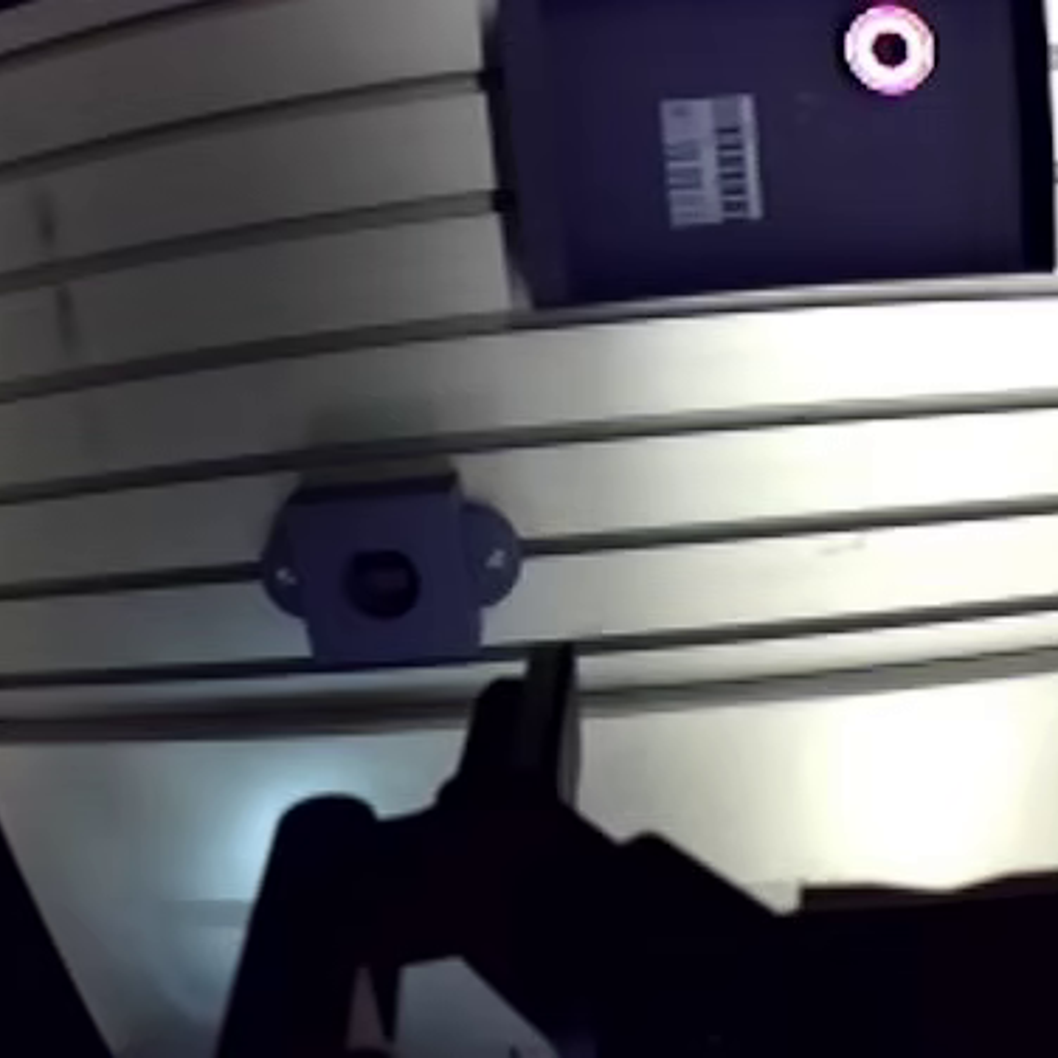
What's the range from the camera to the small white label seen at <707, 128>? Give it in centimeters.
40.1 cm, roughly.
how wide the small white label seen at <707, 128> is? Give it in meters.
0.037 m wide.
